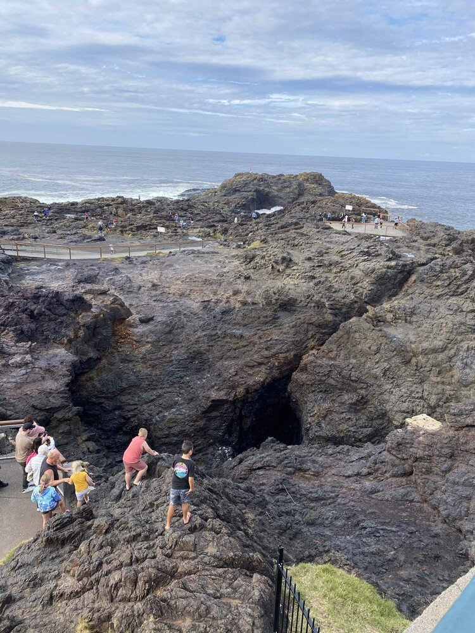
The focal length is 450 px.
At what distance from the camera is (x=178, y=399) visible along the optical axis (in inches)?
634

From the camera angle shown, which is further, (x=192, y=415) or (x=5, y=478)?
(x=192, y=415)

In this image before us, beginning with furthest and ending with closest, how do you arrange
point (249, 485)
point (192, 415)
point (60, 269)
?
point (60, 269) → point (192, 415) → point (249, 485)

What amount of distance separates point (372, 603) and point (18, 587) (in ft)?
16.9

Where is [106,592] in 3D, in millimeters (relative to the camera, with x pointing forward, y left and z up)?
(5496, 1602, -3378)

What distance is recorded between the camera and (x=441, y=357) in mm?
13891

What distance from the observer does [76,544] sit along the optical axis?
6520 millimetres

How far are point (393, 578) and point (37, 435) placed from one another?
285 inches

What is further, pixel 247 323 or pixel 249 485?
pixel 247 323

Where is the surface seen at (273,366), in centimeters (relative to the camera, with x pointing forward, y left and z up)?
(1667, -133, -185)

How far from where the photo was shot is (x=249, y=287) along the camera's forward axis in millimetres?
20031

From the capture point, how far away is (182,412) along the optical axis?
15.8 m

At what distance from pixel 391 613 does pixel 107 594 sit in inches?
168

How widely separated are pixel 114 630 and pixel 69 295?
13.1 metres

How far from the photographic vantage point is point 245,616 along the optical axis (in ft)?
17.5

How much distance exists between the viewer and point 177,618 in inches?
207

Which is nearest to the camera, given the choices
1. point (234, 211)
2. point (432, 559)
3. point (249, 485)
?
point (432, 559)

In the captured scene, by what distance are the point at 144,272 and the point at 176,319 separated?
6051 millimetres

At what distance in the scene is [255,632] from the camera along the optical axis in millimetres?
5137

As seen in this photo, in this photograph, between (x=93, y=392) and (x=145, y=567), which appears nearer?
(x=145, y=567)

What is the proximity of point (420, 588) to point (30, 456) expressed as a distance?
745 cm

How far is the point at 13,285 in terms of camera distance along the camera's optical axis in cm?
1902

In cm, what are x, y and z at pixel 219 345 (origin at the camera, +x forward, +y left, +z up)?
(1744, 70, -114)
